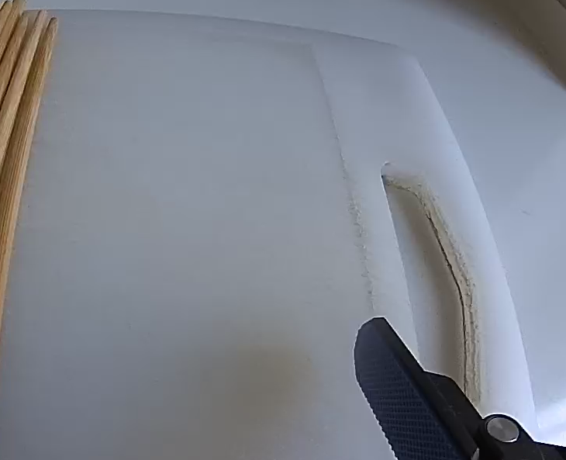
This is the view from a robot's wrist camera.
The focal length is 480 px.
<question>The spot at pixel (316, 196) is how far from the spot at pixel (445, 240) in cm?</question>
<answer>about 5.2 cm</answer>
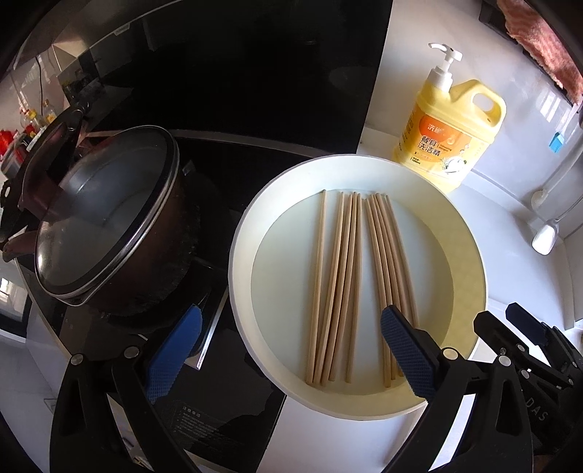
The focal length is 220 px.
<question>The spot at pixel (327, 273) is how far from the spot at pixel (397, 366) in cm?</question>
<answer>about 13.4 cm</answer>
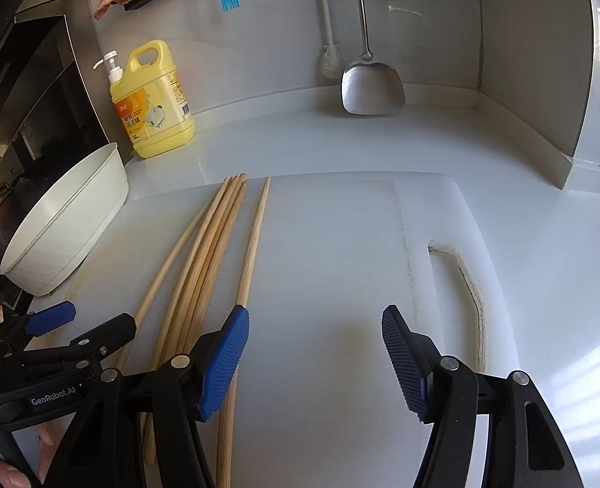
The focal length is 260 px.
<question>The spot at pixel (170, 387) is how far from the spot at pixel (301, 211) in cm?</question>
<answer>about 16.1 cm</answer>
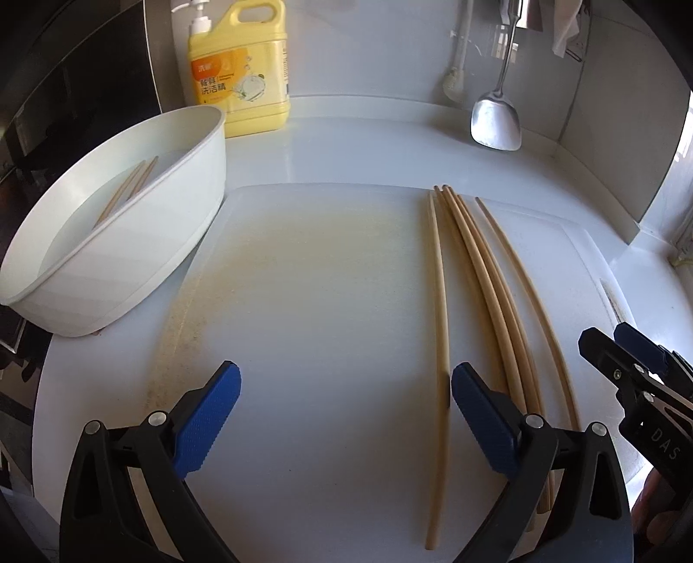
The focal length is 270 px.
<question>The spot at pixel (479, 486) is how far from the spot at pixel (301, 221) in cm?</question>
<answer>about 19.7 cm</answer>
